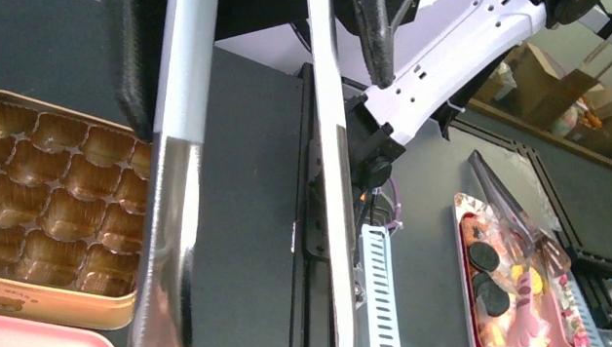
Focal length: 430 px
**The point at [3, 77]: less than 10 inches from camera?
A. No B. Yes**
A. No

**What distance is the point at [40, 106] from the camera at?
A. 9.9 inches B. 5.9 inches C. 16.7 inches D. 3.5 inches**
C. 16.7 inches

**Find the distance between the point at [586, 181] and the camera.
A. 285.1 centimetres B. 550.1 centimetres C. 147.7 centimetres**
A. 285.1 centimetres

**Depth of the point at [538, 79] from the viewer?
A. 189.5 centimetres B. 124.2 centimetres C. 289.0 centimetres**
C. 289.0 centimetres

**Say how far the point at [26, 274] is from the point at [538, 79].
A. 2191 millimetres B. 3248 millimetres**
B. 3248 millimetres

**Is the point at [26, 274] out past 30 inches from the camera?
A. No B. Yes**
A. No

